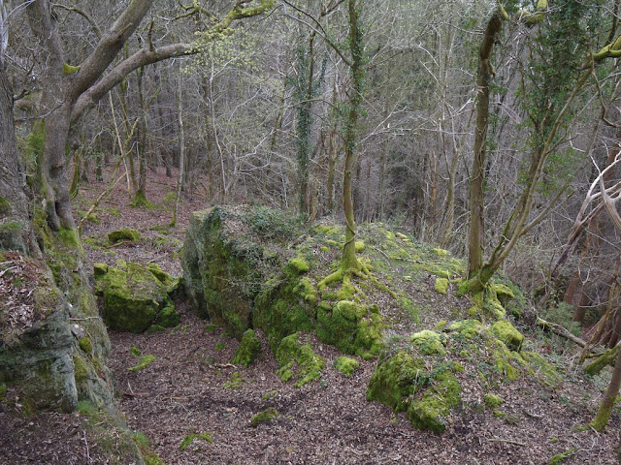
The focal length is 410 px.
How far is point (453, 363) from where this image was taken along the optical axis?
5414mm

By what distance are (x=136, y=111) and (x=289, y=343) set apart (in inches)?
646

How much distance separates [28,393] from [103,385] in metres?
1.24

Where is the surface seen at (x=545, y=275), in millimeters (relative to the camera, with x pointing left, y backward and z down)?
(-6677, -11750, 1225)

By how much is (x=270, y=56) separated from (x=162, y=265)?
8080 millimetres

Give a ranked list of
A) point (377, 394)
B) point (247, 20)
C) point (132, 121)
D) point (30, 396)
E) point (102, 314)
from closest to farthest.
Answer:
point (30, 396)
point (377, 394)
point (102, 314)
point (247, 20)
point (132, 121)

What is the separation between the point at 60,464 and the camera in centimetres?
318

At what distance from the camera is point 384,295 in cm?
754

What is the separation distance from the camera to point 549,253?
1181 cm

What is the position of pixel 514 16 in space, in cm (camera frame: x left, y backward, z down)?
(-308, -625, -326)

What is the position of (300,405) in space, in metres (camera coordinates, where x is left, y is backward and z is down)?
(0.15, -6.05, 2.53)

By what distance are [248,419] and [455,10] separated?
1146cm

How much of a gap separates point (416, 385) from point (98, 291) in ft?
26.5

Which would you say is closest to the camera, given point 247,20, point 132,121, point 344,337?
point 344,337

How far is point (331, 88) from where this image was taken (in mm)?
14281

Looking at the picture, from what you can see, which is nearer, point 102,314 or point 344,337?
point 344,337

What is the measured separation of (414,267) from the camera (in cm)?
865

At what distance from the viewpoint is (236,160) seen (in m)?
13.8

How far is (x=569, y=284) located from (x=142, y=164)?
17.4m

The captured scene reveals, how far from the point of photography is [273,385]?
22.6ft

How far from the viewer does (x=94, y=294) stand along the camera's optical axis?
928cm

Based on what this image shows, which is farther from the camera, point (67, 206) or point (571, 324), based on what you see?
point (571, 324)

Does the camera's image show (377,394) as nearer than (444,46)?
Yes
